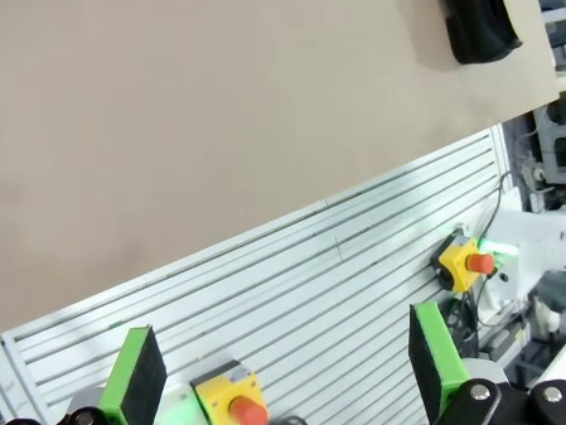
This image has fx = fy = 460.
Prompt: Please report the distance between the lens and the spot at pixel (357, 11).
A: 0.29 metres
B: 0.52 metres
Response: B

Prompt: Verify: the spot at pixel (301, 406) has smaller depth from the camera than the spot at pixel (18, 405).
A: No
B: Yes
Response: A

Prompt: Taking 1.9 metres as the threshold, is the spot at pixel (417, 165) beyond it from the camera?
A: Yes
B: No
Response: B

